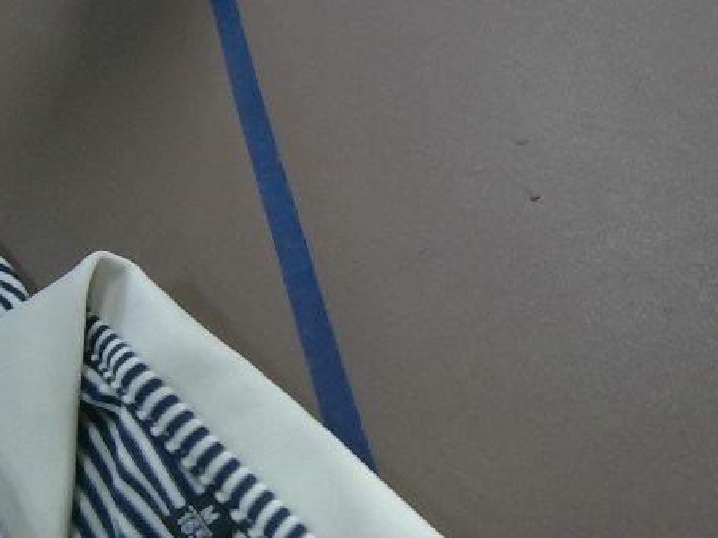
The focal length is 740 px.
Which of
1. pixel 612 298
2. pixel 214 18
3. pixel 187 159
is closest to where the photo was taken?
pixel 612 298

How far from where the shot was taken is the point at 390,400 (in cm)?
19.9

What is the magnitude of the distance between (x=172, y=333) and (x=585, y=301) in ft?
0.378

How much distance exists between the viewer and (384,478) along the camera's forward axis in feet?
0.619

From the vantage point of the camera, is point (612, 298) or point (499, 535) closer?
point (499, 535)

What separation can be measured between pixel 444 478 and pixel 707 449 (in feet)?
0.209

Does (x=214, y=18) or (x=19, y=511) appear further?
(x=214, y=18)

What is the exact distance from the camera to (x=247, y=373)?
200mm

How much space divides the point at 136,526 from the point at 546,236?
13.4 centimetres

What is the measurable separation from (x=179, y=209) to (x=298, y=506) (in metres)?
0.119

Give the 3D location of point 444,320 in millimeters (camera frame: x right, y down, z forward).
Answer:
(24, 15, 205)

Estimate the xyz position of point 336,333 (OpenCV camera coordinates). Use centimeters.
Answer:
(-0.6, 1.9, 21.4)

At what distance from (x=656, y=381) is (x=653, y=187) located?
59 mm

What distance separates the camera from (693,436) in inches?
6.75

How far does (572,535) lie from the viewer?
16.9 centimetres

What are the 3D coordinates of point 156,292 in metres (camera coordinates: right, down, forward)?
(-0.060, 0.007, 0.223)

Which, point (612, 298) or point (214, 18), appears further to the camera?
point (214, 18)

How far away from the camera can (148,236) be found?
0.252 metres

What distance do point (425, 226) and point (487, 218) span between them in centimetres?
1.9

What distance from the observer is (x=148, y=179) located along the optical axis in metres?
0.265

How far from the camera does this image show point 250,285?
0.755 feet

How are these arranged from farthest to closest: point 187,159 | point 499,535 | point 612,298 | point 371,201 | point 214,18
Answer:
point 214,18
point 187,159
point 371,201
point 612,298
point 499,535

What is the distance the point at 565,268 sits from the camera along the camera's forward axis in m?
0.202
